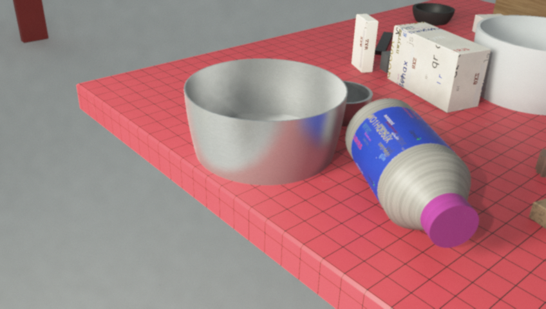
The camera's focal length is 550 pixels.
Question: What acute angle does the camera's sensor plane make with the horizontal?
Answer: 61°

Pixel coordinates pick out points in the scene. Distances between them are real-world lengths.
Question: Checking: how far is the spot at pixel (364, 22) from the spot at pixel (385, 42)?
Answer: 4.4 inches

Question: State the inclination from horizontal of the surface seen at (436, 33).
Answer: 0°

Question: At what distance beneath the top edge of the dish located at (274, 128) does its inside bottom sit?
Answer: 1.9 inches

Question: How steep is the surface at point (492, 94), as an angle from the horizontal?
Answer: 76°

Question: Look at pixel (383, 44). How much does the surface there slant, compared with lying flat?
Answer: 1°

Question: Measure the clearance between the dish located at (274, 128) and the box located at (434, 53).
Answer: 5.0 inches

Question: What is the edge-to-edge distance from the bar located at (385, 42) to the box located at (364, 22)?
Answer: 1.5 inches

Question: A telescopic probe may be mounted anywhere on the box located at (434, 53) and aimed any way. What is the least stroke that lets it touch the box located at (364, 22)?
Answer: 0.9 inches

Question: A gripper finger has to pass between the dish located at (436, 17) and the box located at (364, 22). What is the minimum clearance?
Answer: 7.8 inches

